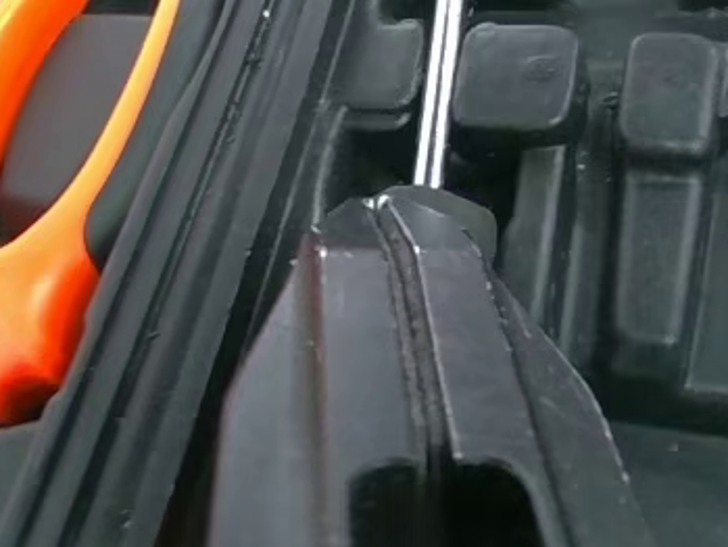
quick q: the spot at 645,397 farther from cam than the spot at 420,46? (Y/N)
N
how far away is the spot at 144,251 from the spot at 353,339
53 millimeters
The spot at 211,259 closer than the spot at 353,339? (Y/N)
N
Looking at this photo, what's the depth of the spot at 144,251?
111 millimeters
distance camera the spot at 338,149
119 millimeters
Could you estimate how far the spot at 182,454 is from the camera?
97 millimeters
